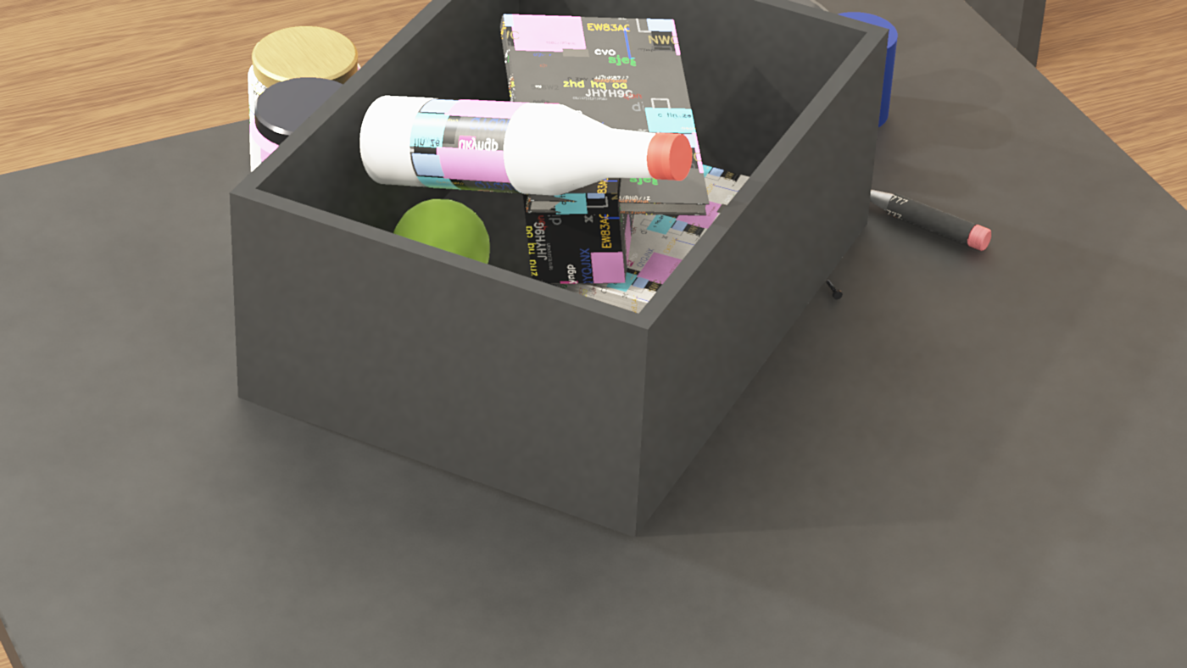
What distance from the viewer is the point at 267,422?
2.068m

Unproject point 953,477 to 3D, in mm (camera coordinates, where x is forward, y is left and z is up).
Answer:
(2050, -241, -96)

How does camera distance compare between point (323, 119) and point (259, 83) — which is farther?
point (259, 83)

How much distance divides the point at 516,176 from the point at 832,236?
293 mm

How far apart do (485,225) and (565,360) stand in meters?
0.341

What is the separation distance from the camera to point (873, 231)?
7.453 feet

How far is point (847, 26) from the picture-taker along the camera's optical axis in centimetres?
217.5

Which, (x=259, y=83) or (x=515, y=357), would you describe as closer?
(x=515, y=357)

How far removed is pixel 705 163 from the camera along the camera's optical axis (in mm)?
2300

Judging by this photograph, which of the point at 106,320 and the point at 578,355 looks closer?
the point at 578,355

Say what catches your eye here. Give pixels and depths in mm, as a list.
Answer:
- bottle (508, 147): 2008 mm

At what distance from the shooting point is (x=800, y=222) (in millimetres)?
2118

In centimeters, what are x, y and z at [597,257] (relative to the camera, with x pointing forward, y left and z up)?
(207.3, -0.3, 5.2)

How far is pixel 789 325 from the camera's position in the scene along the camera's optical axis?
2170 millimetres

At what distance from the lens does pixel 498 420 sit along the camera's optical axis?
6.521 feet

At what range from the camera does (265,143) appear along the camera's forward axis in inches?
85.38

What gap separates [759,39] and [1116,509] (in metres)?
0.441

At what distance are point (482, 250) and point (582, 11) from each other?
23.1 cm
